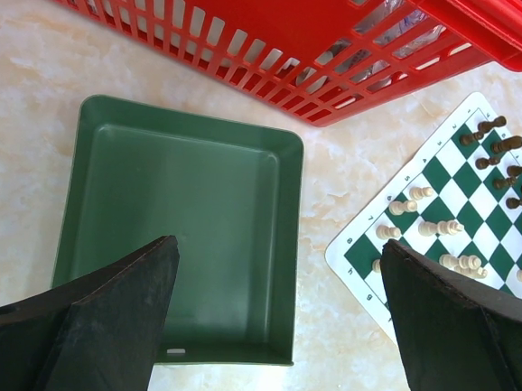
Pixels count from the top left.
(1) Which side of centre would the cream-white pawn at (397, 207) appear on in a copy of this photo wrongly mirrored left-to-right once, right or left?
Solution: left
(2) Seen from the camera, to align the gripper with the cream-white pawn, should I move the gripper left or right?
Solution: right
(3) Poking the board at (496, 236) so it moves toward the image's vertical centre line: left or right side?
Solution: right
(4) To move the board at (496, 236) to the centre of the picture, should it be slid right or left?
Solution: left
